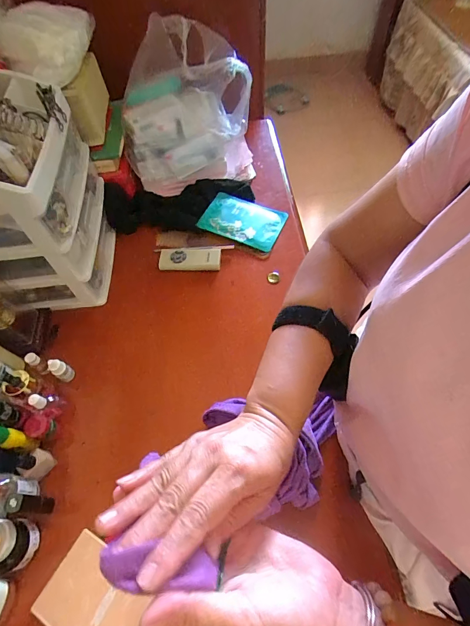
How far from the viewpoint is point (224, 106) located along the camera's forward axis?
55.2 cm

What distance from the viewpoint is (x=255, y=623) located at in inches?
7.17

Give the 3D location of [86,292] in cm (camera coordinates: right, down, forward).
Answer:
(-23.7, -3.2, 55.6)

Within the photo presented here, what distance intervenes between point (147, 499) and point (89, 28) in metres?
0.703

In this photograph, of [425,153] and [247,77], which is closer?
[425,153]

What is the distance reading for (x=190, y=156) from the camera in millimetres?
632

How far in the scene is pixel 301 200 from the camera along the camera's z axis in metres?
2.026

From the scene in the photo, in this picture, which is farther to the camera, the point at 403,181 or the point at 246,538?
the point at 403,181

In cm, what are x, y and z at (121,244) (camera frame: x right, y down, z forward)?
(-20.5, -12.3, 63.0)

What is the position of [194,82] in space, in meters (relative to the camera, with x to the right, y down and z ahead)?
(-0.062, -0.356, 0.538)

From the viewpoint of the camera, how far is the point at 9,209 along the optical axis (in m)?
0.403

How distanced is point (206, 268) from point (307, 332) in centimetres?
31.6

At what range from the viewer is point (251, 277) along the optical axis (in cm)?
60.2

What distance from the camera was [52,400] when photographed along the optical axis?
46.7 centimetres

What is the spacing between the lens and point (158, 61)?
609 mm

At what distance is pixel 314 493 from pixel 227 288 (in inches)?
13.04

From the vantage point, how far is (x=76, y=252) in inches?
19.43

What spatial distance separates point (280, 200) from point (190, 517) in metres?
0.599

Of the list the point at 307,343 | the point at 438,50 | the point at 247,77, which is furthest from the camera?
the point at 438,50

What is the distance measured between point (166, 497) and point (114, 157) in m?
0.600

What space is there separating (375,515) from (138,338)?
40.9 cm

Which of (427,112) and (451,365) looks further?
(427,112)

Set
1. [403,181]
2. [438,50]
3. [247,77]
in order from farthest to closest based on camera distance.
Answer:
[438,50]
[247,77]
[403,181]
